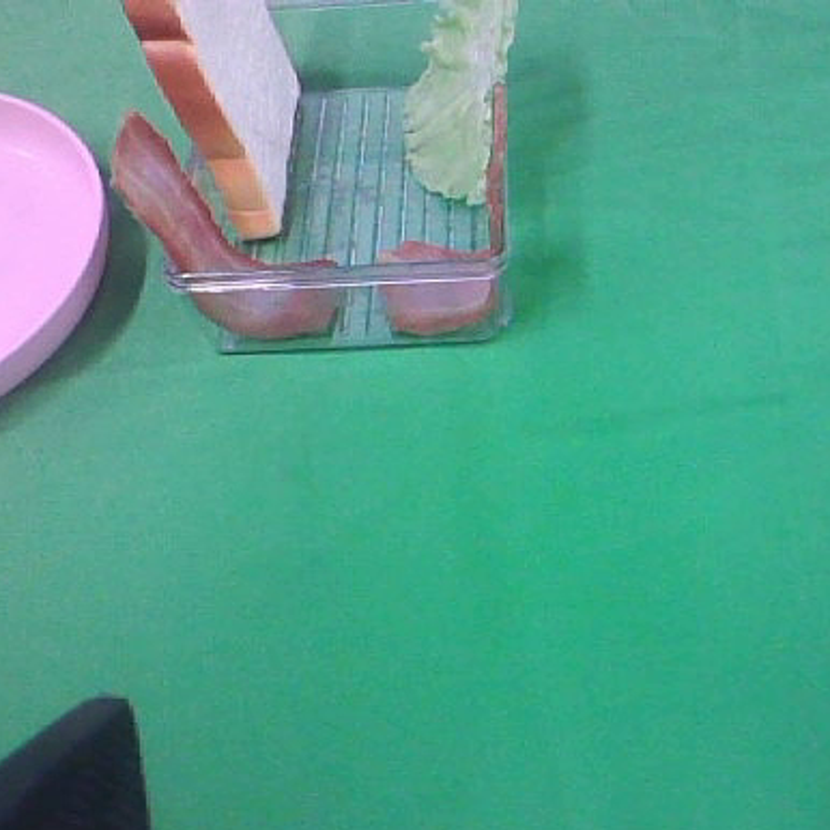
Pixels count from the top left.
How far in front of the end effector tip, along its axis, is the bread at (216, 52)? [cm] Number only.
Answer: 35.0
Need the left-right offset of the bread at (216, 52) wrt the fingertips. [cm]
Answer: left: 9.8
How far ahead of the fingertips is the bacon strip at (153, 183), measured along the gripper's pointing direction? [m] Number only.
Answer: 0.307
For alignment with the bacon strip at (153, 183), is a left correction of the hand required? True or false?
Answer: true
